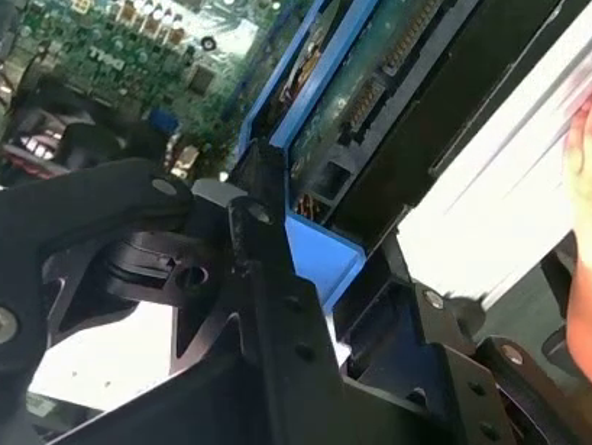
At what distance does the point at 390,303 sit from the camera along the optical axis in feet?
0.412

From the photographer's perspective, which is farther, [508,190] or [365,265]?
[508,190]

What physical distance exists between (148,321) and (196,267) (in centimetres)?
53.4

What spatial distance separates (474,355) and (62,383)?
64.5 centimetres

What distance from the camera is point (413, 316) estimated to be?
0.381 ft

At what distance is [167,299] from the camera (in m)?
0.108

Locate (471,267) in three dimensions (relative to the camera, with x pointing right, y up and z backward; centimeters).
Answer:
(18.7, -4.8, -61.9)

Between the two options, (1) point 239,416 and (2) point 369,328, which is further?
(2) point 369,328

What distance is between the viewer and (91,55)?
422 millimetres

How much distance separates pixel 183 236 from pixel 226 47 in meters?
0.353

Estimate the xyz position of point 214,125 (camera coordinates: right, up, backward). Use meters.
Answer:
(-0.066, 0.079, -0.467)

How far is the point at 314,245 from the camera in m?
0.123

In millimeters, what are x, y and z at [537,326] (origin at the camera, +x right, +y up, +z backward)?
(433, -187, -1035)

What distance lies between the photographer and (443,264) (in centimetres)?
61.2

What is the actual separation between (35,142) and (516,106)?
392 millimetres

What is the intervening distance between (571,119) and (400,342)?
48.0cm

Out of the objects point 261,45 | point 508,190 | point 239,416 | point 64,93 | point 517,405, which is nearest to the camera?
point 239,416

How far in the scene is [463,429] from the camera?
8.3 centimetres

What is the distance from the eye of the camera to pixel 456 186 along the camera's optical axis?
1.816 feet

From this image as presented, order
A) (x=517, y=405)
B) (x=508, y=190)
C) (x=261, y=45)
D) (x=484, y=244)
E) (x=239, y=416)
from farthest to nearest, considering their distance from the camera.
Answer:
1. (x=484, y=244)
2. (x=508, y=190)
3. (x=261, y=45)
4. (x=517, y=405)
5. (x=239, y=416)

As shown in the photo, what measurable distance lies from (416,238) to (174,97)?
0.280 m

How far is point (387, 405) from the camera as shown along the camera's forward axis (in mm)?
88

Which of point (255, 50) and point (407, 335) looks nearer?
point (407, 335)
